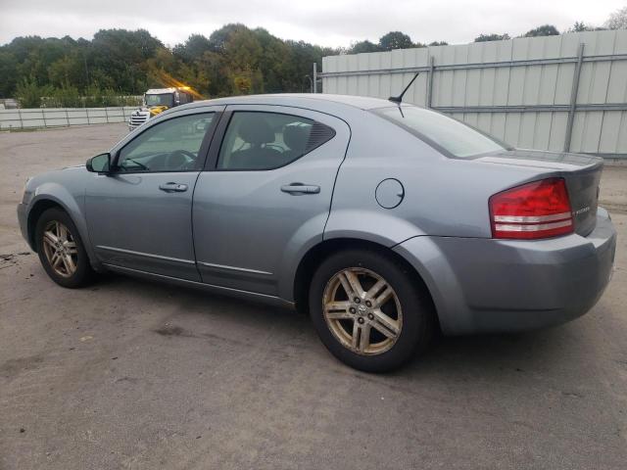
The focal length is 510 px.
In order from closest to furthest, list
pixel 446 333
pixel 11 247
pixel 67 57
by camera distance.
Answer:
pixel 446 333, pixel 11 247, pixel 67 57

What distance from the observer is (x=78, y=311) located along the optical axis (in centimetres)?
394

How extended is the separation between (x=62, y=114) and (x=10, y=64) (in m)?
47.8

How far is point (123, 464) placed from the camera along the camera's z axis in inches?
87.7

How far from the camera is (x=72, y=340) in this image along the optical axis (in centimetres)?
344

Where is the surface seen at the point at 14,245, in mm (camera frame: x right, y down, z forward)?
(-3475, 119, 5965)

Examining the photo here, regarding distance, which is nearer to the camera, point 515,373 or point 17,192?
point 515,373

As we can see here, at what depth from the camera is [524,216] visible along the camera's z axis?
2439 mm

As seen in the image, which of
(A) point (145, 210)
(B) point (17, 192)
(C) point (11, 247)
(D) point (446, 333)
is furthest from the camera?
(B) point (17, 192)

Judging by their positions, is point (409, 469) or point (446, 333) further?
point (446, 333)

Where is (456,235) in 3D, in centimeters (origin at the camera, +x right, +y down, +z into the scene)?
(70, 0, 252)

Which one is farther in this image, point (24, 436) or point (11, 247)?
point (11, 247)

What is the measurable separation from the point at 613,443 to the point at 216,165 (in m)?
2.67

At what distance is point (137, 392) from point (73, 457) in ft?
1.77

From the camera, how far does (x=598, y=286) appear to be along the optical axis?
8.64 feet

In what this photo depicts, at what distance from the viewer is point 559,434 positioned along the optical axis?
2.38m

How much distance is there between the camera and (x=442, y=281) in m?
2.57

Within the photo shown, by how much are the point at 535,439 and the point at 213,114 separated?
274 cm

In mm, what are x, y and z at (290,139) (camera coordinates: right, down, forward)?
(-142, -590, 3172)

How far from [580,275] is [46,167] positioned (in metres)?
13.4

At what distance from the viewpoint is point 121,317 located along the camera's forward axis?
3818 mm

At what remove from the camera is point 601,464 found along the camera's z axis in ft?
7.13

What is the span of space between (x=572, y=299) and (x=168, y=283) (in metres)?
2.66
